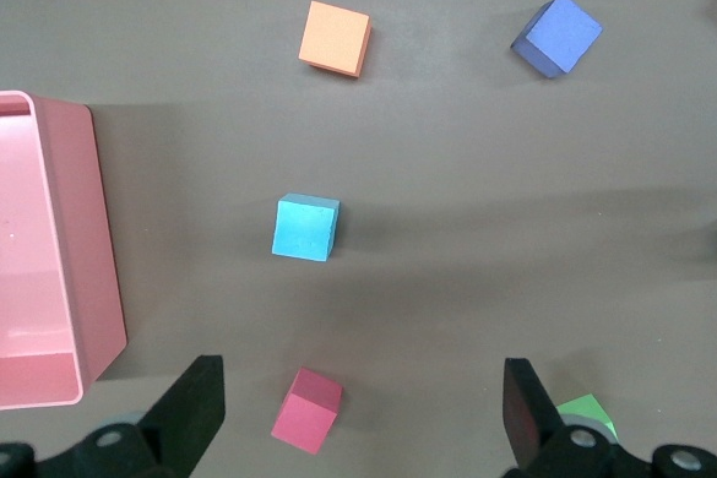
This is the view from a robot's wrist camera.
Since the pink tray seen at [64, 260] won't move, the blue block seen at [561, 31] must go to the left in the image to meet it.
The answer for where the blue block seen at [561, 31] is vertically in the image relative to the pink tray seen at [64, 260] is up.
